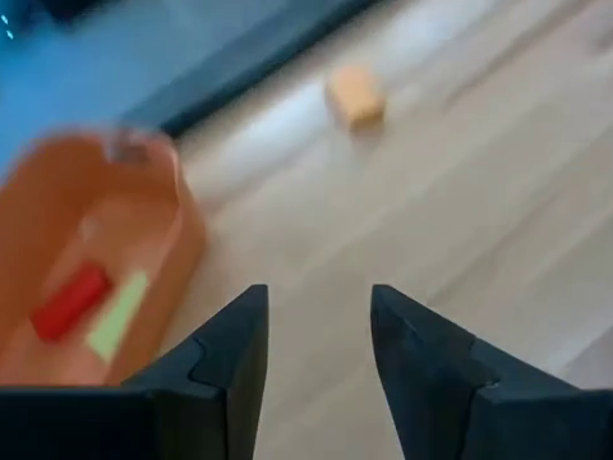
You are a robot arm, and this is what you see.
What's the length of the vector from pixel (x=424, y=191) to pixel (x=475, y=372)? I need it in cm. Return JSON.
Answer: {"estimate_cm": 25.0}
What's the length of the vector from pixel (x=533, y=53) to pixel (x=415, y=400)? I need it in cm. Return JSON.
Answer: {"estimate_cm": 35.3}
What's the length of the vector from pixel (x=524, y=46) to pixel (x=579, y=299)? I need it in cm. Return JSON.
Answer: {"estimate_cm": 21.7}
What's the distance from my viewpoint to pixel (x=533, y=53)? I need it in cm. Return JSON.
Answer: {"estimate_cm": 34.0}
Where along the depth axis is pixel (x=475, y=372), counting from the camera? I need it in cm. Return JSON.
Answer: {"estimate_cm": 6.4}
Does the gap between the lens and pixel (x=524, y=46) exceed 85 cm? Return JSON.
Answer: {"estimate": false}
